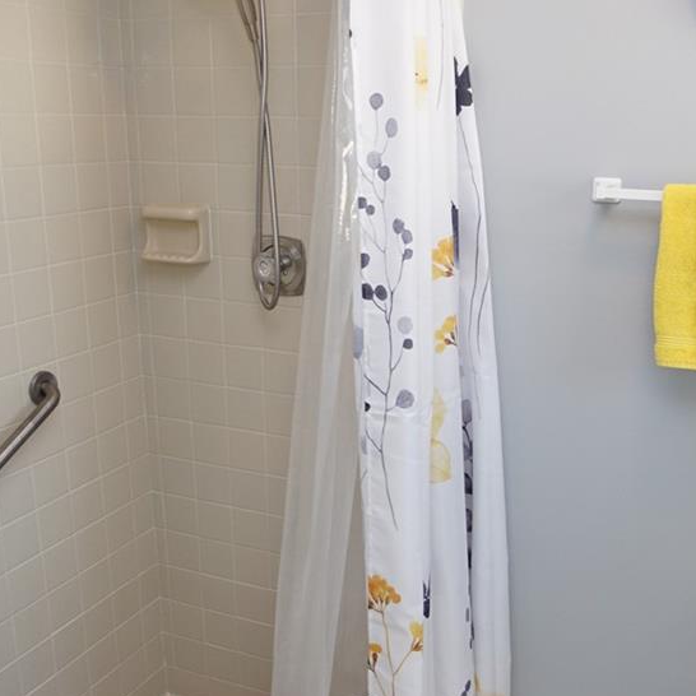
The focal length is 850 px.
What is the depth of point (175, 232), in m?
2.04
